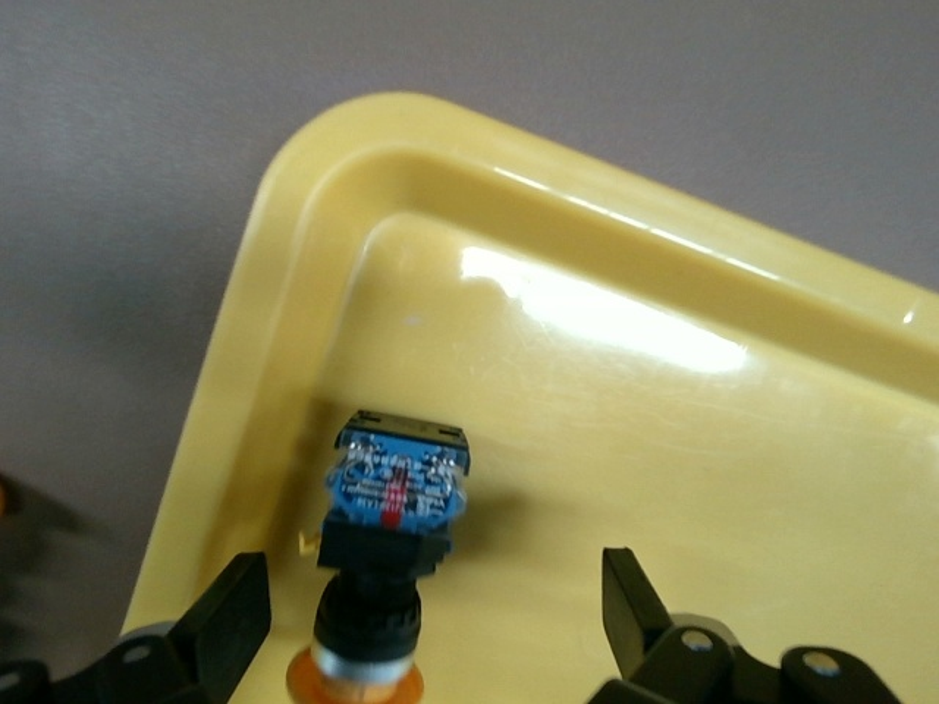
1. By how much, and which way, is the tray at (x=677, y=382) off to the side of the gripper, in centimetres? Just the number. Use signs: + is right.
7.4
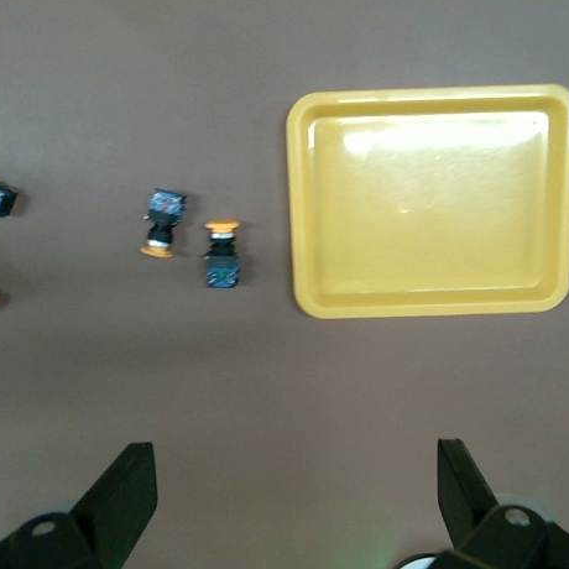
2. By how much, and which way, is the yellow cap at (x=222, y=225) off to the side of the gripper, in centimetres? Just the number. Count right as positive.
-11.1
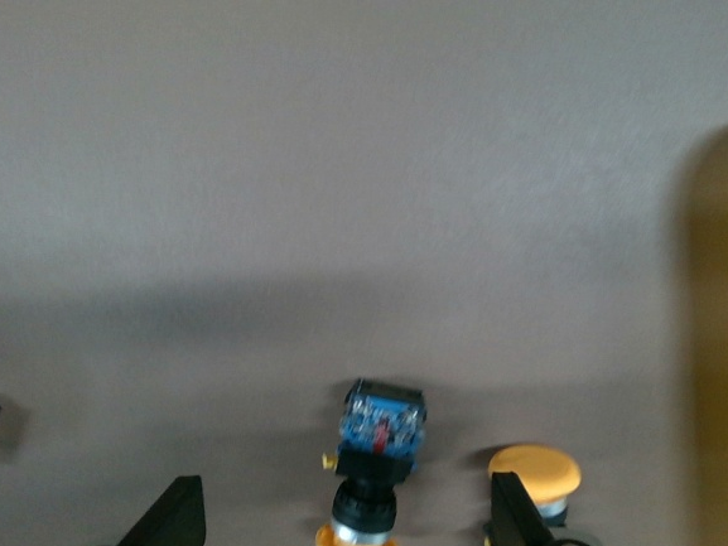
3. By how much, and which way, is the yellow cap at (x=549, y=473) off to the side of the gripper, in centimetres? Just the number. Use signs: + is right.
8.6
